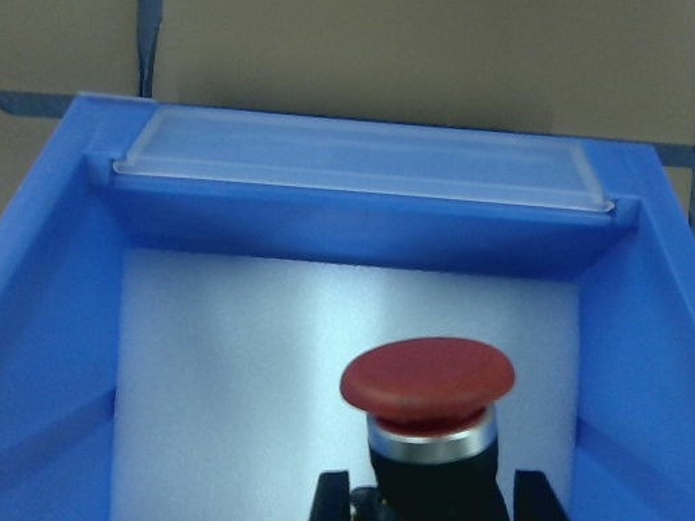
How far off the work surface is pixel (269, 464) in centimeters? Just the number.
3.2
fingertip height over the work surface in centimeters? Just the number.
11.0
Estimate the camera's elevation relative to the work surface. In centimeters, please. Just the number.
26.6
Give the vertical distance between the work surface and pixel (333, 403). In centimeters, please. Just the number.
3.1
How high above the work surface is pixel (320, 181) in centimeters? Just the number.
6.7
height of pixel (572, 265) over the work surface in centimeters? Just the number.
4.0
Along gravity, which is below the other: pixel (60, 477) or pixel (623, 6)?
pixel (623, 6)
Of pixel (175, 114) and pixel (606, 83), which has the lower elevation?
pixel (606, 83)
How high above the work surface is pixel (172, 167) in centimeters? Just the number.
6.8
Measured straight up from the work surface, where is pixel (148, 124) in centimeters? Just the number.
5.8
